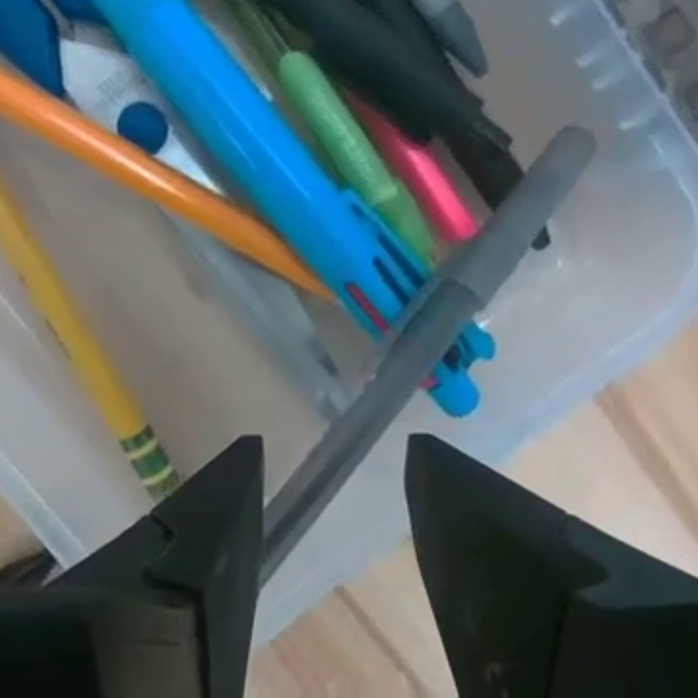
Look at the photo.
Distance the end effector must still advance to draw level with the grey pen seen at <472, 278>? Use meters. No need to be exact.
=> 0.02 m
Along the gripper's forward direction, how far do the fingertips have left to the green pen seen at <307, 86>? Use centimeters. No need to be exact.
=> 4 cm
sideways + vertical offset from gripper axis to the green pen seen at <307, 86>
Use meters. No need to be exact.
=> 0.01 m to the left, 0.06 m up
